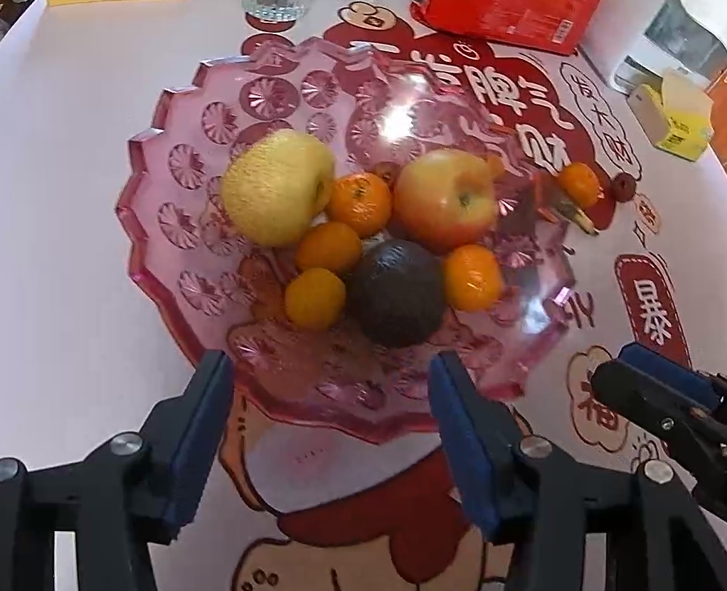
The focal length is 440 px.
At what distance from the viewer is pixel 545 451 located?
0.080 metres

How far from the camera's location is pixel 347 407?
0.195 metres

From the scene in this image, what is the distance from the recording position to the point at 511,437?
0.291ft

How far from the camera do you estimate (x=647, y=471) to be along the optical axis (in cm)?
7.2

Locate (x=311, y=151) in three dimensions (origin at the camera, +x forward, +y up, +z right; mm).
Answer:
(238, 81, -29)

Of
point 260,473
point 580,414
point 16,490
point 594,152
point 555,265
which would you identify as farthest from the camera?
point 594,152

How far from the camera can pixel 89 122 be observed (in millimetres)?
282

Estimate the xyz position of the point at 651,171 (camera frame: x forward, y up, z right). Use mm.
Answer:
(495, 157, 406)

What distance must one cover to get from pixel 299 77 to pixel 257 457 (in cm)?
25.9

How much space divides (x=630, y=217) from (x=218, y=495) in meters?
0.481

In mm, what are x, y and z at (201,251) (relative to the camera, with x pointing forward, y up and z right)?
(233, 24, -90)

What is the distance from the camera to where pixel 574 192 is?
0.376 metres

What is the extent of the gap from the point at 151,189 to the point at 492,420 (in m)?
0.205

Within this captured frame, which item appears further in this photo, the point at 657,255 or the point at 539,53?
the point at 539,53

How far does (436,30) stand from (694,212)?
451 mm

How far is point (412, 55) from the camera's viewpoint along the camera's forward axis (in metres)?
0.430

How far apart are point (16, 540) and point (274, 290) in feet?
0.742

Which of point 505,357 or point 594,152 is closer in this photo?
point 505,357

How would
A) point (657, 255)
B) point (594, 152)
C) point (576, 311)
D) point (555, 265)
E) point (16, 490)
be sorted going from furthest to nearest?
point (594, 152)
point (657, 255)
point (576, 311)
point (555, 265)
point (16, 490)

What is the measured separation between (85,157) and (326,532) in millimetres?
306

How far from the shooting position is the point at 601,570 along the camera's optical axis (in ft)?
0.839

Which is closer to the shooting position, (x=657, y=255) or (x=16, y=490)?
(x=16, y=490)

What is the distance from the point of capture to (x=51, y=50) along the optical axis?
0.980ft
